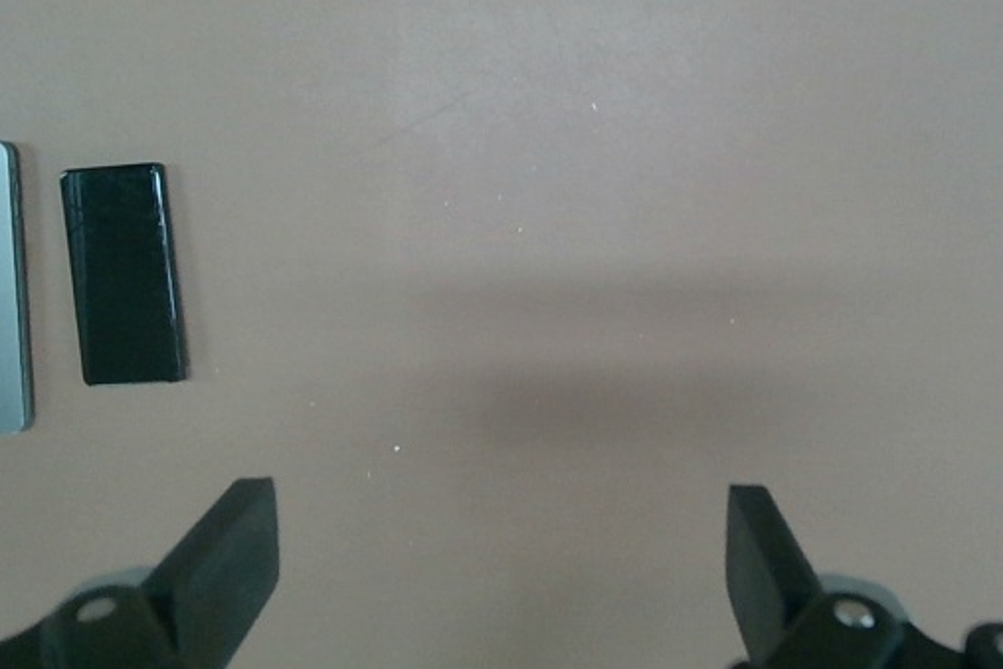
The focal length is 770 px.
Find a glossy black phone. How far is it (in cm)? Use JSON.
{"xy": [127, 299], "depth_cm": 54.8}
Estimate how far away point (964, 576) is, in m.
0.560
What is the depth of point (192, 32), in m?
0.533
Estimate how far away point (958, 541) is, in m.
0.558
